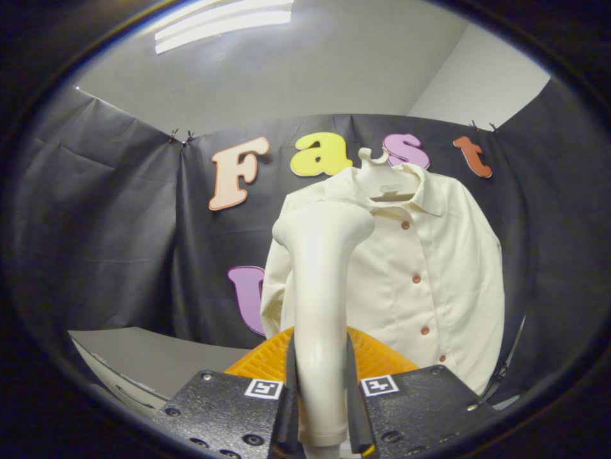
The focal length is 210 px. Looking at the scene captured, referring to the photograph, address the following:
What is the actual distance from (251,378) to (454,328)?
335 mm

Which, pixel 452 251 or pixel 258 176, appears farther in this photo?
pixel 258 176

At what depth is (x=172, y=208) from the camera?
2.323 feet

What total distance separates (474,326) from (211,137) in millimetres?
1218

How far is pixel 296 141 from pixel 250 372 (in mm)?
871

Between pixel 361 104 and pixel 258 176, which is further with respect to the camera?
pixel 361 104

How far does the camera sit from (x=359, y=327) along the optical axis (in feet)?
0.86

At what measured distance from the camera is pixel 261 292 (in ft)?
2.16

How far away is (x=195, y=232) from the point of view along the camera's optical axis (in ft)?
2.34

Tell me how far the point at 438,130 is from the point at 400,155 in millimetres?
380

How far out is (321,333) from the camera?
10.4 centimetres

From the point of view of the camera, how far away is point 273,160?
0.77 meters

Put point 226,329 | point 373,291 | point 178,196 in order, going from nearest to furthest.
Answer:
1. point 373,291
2. point 226,329
3. point 178,196

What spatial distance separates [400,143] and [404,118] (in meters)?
0.26

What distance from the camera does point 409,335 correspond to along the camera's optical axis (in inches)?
9.61

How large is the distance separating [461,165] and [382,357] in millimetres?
993

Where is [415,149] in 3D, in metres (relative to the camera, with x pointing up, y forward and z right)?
(0.401, 0.745, 0.460)

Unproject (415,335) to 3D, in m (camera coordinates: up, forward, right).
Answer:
(-0.182, 0.242, 0.163)

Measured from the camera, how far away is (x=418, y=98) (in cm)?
168.7

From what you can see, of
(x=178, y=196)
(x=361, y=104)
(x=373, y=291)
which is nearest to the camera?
(x=373, y=291)

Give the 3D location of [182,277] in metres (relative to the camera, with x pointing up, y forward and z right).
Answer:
(-0.191, 0.641, -0.448)

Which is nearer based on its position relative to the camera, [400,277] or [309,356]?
[309,356]

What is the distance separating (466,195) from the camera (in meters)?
0.35
